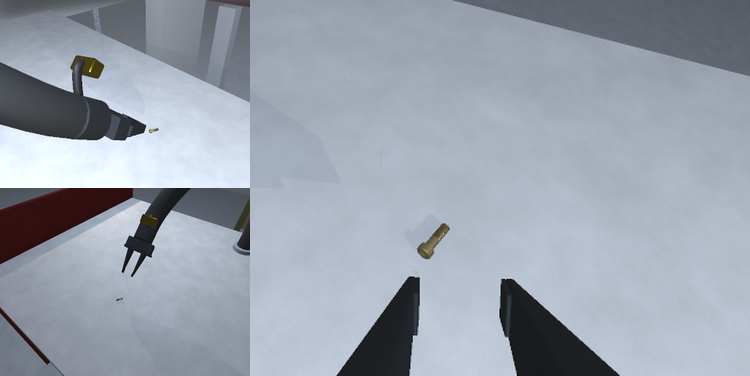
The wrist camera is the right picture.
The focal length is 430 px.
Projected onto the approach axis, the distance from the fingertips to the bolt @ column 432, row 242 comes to 8.3 centimeters.
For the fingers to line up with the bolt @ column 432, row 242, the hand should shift 1.1 centimeters to the left.
